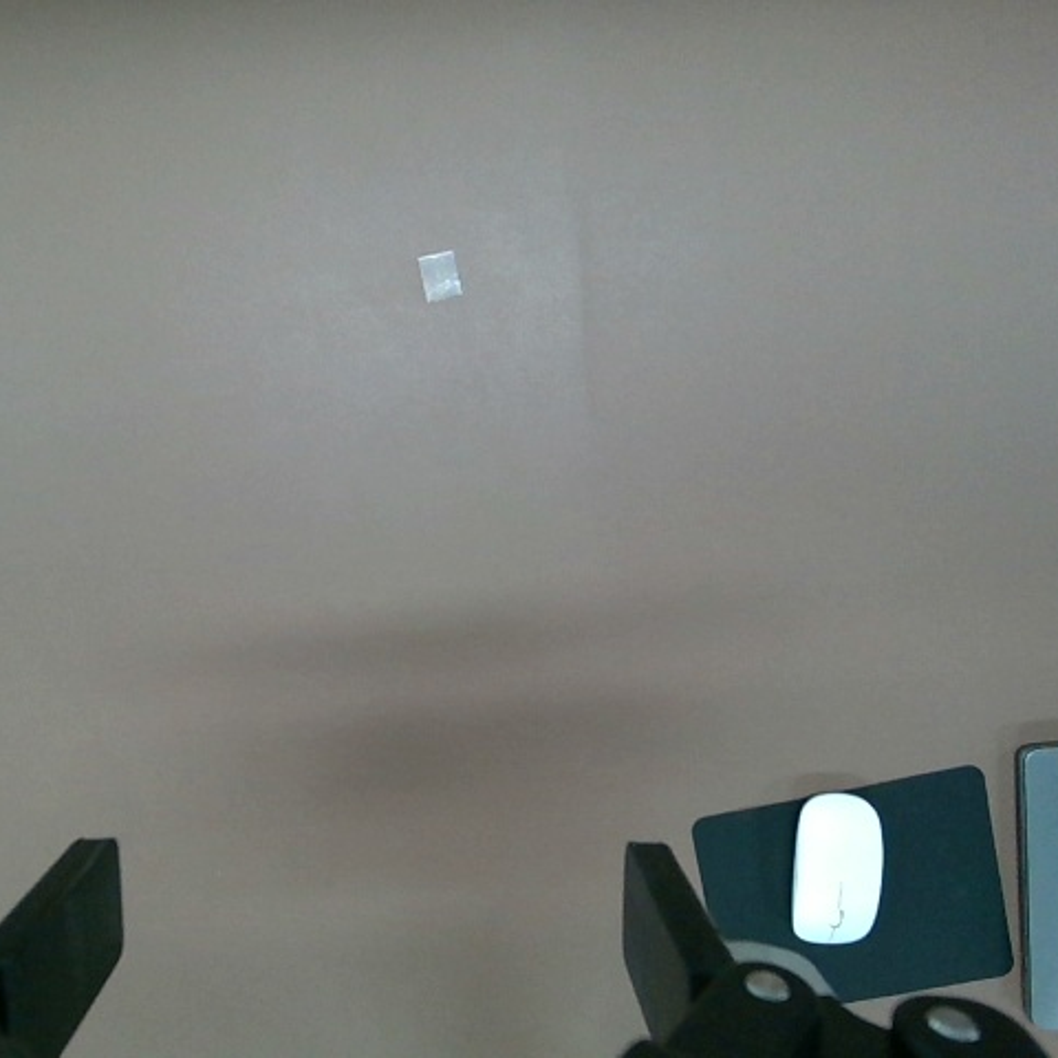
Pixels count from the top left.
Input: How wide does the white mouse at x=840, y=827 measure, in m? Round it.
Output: 0.06 meters
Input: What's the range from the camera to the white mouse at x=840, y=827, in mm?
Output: 586 millimeters
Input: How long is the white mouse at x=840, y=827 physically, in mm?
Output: 104 millimeters
